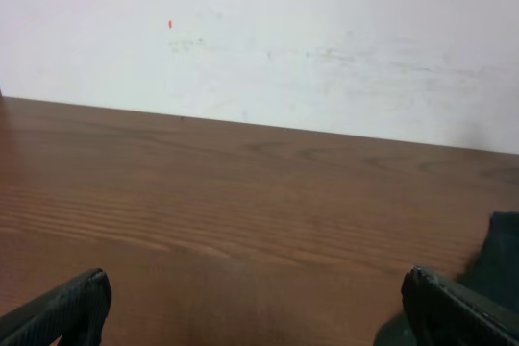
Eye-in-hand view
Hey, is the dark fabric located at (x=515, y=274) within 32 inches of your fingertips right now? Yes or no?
yes
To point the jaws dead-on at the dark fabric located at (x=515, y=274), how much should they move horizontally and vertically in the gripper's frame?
right: 11.0 inches, down: 6.8 inches
